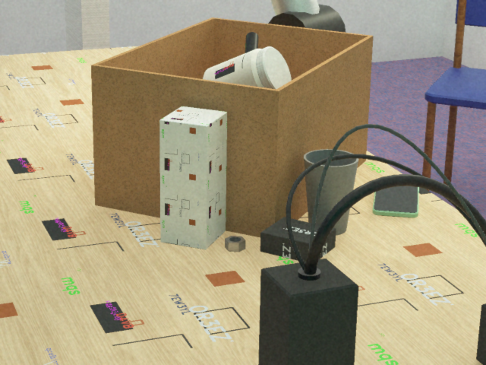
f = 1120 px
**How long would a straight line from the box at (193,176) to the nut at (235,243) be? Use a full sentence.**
The box at (193,176) and the nut at (235,243) sit about 0.11 metres from each other.

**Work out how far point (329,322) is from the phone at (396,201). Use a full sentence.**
The segment joining point (329,322) and the phone at (396,201) has a length of 0.66 metres.

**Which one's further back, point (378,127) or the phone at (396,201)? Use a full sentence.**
Between point (378,127) and the phone at (396,201), the one lying at greater depth is the phone at (396,201).

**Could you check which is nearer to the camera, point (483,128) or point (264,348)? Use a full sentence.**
In the depth comparison of point (483,128) and point (264,348), the closer one is point (264,348).

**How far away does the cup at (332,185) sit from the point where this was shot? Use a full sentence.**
The cup at (332,185) has a depth from the camera of 1.59 metres.

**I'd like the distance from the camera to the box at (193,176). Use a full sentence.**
The estimated depth of the box at (193,176) from the camera is 1.53 metres.

